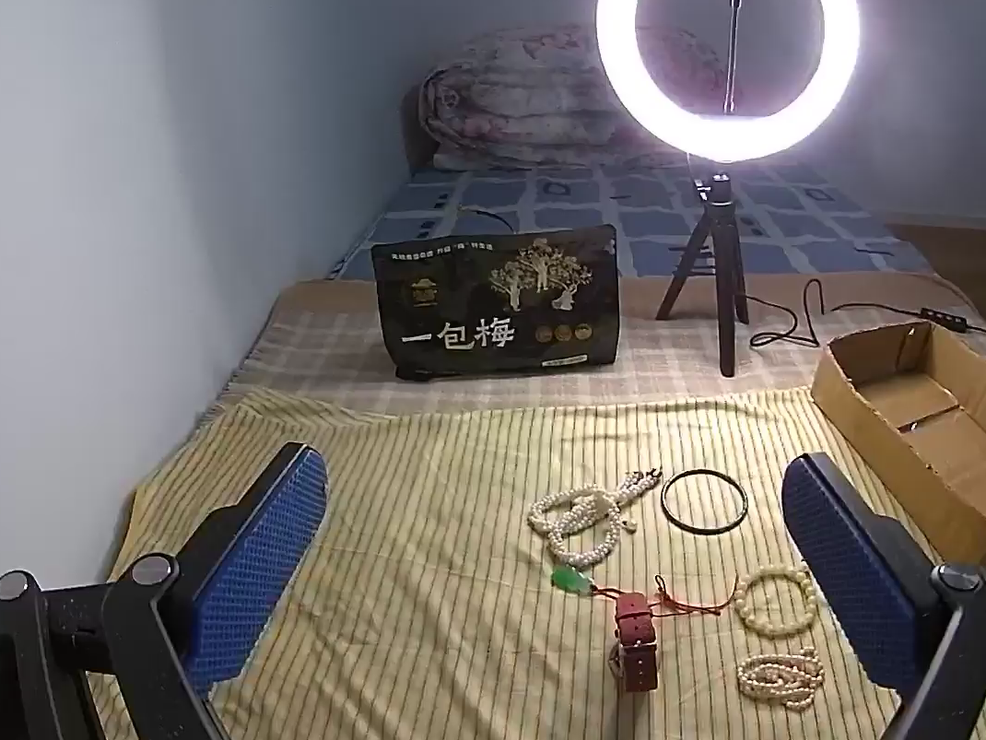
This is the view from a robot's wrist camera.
Tell me which of the yellow striped cloth seen at 420,652 and the black bag seen at 462,303 is more distant from the lens.
the black bag
need width of the black bag seen at 462,303
roughly 14.3 centimeters
Find the distance between the box seen at 963,449 and the camera.
roughly 42.2 centimeters
Measure the straight-line distance from the yellow striped cloth seen at 420,652 to the tripod seen at 718,219.
roughly 47.3 centimeters
